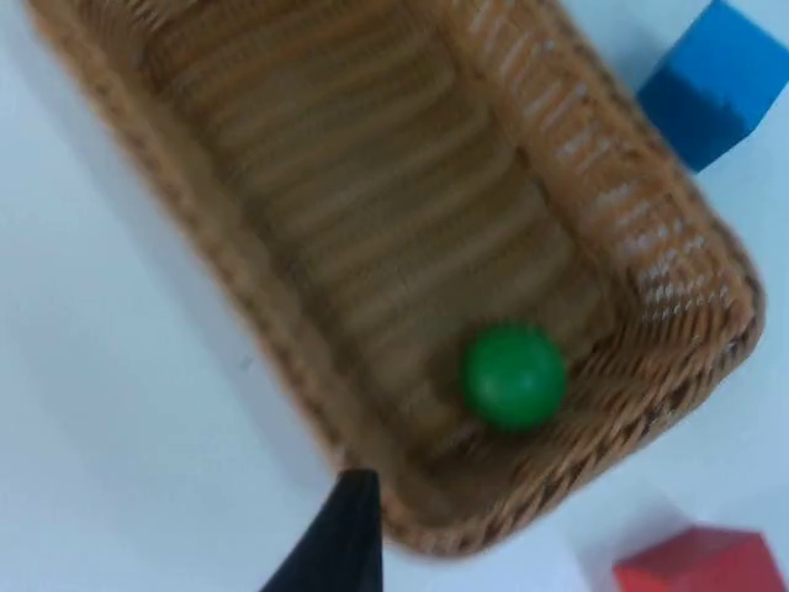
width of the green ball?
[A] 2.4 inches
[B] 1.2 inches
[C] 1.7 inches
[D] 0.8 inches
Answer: C
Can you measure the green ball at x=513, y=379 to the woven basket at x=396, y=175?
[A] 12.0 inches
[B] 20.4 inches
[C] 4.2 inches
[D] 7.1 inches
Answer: C
